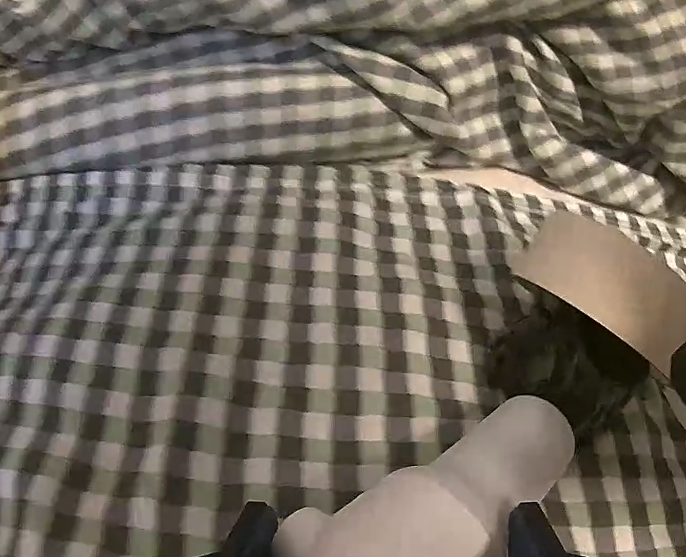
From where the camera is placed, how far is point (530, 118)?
0.289 metres

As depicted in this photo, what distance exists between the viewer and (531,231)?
0.837ft

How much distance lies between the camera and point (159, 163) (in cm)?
25.5

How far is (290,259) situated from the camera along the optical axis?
8.63 inches

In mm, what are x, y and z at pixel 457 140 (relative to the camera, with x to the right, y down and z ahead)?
(68, -88, 290)

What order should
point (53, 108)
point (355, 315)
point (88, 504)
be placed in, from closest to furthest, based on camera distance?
point (88, 504) → point (355, 315) → point (53, 108)

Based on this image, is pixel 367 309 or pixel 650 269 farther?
pixel 367 309

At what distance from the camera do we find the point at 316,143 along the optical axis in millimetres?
271

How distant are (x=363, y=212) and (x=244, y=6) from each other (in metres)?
0.126

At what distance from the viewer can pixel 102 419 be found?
15.4 centimetres

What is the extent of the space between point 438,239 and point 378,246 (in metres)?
0.032

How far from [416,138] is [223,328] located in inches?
6.66

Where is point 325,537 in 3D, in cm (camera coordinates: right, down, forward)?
(-0.5, 5.6, 9.5)

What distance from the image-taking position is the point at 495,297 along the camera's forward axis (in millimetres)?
218

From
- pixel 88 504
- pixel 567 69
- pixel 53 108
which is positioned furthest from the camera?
pixel 567 69

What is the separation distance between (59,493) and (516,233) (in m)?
0.240

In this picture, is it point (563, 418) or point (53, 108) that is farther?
point (53, 108)

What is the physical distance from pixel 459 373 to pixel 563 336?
4.6cm

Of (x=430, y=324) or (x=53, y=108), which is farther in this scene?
(x=53, y=108)

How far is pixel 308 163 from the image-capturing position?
0.908ft

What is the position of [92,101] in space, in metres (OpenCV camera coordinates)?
(-0.136, -0.103, 0.230)

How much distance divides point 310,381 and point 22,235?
0.624ft

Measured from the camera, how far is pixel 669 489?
0.493 ft
